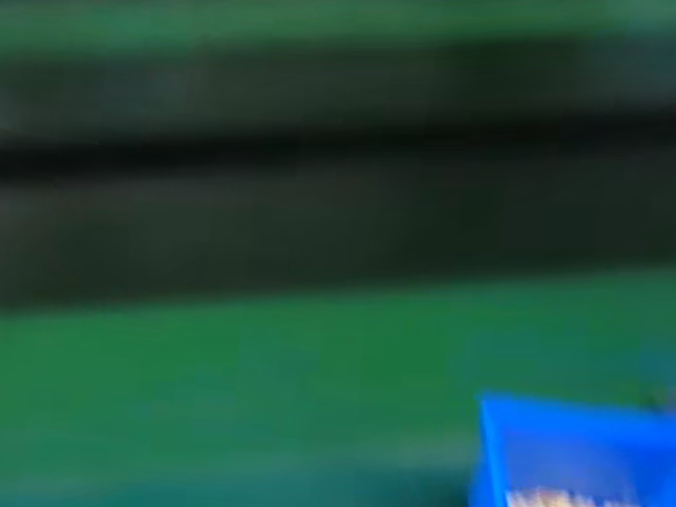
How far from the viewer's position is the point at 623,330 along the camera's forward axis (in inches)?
24.48

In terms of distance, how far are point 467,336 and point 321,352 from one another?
0.126 metres

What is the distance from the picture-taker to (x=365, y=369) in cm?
69.7

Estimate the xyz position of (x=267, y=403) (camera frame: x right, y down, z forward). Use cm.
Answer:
(-6.7, 13.7, 69.2)

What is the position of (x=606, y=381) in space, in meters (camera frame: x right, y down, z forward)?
(0.191, 0.097, 0.606)

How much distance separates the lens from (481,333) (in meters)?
0.681

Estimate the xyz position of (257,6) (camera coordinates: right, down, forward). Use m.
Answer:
(-0.098, -0.274, 0.898)

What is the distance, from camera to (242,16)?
34.71 inches

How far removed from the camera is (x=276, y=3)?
2.969 feet

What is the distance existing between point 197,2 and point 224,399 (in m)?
0.476

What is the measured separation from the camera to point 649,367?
23.27 inches

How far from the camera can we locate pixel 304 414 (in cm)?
69.0

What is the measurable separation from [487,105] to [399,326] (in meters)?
0.202

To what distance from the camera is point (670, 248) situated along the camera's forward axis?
0.731 m

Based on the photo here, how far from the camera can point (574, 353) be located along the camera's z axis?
63.4 cm
